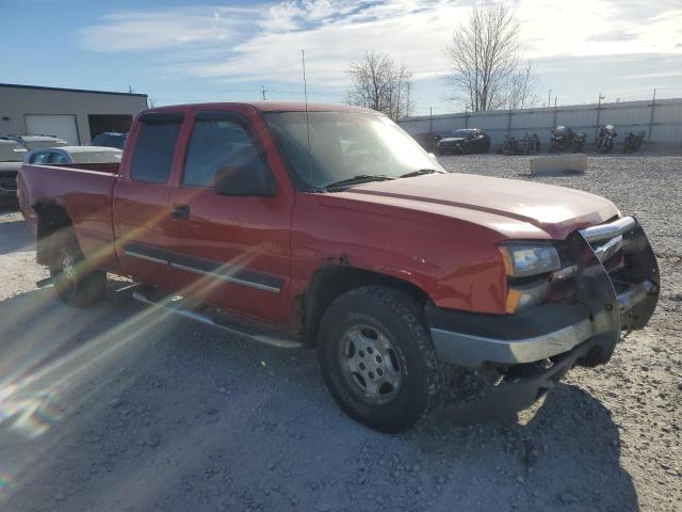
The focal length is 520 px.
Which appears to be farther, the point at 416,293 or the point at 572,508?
the point at 416,293

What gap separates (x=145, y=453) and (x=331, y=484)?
45.3 inches

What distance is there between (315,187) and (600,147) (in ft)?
99.3

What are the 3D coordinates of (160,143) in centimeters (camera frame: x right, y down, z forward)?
(-155, -96, 446)

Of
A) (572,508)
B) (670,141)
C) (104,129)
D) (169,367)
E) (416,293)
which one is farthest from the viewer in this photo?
(104,129)

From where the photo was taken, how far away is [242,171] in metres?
3.34

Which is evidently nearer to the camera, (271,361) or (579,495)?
(579,495)

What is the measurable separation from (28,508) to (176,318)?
2.71 m

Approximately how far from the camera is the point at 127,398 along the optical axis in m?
3.76

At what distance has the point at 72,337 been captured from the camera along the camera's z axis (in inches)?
193

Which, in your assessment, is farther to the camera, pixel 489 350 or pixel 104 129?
pixel 104 129

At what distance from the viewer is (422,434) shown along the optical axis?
320 cm

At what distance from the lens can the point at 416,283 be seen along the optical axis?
111 inches

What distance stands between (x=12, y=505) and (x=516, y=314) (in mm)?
2788

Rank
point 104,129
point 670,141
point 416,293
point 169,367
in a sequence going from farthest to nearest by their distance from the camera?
1. point 104,129
2. point 670,141
3. point 169,367
4. point 416,293

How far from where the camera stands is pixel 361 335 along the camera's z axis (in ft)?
10.5

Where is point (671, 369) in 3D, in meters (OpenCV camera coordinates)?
(2.43, 0.83, 3.82)

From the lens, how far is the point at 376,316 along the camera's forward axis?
299 cm

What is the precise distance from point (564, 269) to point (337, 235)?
1282 millimetres

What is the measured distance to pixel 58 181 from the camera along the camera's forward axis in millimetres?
5395

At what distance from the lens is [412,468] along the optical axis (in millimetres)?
2900

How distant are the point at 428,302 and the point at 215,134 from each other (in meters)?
2.24

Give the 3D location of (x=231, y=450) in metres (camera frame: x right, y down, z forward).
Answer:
(-0.65, 1.16, 3.09)
